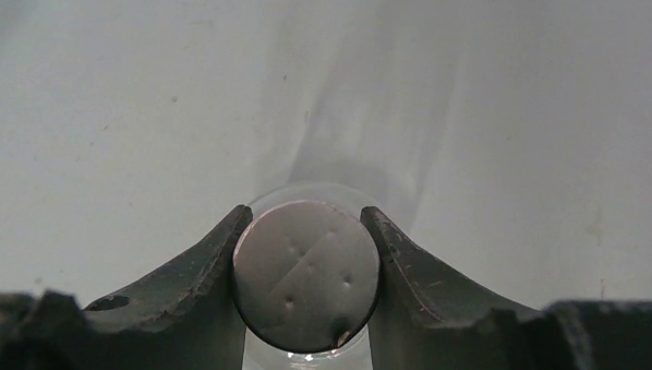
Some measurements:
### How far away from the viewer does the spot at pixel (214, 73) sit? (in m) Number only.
0.368

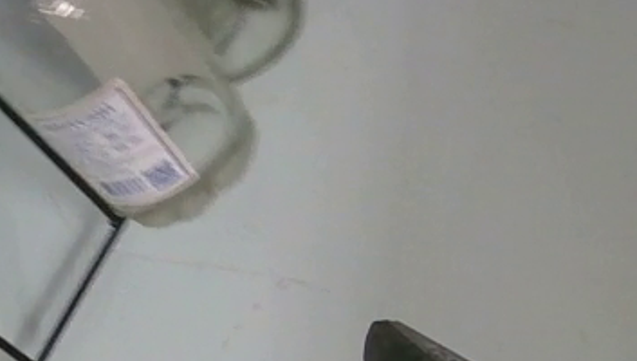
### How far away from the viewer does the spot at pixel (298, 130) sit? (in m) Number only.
0.466

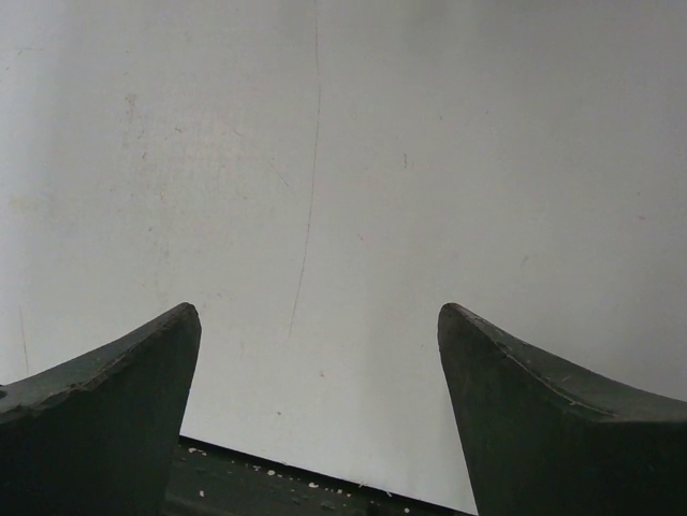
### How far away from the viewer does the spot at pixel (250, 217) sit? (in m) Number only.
0.355

